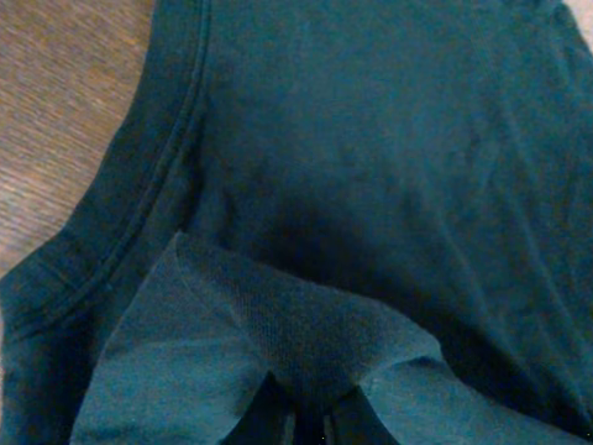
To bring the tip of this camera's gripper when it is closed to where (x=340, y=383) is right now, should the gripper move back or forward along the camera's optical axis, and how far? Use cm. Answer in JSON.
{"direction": "back", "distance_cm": 2.4}

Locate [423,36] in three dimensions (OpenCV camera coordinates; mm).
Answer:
(65, -95, 201)

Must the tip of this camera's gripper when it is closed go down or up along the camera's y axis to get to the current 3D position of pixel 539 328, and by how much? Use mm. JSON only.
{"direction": "down", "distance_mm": 26}

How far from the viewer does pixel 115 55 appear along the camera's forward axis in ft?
0.508

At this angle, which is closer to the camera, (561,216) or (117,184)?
(117,184)

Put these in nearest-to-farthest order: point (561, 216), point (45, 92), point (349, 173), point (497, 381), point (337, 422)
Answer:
point (337, 422)
point (45, 92)
point (349, 173)
point (497, 381)
point (561, 216)

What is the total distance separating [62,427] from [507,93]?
0.848ft

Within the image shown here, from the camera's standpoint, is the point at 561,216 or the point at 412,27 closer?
the point at 412,27

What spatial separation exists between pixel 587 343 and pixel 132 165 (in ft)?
0.876

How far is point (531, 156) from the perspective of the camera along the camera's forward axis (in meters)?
0.225

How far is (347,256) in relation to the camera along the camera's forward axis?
0.183 metres

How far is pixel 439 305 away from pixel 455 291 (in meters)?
0.012

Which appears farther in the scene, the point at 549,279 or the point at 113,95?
the point at 549,279

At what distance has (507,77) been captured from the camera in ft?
0.729

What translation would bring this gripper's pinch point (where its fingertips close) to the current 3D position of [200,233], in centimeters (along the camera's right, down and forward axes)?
(-4.1, -3.0, 6.5)

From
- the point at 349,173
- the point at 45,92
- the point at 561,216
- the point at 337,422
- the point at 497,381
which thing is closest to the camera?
the point at 337,422

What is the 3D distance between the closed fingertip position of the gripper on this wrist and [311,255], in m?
0.085

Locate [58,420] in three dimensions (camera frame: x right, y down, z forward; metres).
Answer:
(-0.080, 0.067, 0.138)

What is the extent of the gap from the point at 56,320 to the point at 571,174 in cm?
27.6

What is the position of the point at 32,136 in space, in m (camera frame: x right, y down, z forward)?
(-0.093, -0.030, 0.145)

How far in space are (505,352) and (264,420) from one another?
0.192 m

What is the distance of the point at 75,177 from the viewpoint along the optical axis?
0.489ft

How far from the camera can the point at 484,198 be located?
213 millimetres

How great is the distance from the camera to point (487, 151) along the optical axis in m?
0.214

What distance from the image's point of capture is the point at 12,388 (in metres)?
0.136

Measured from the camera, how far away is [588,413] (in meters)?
0.228

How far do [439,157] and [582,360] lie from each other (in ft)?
0.502
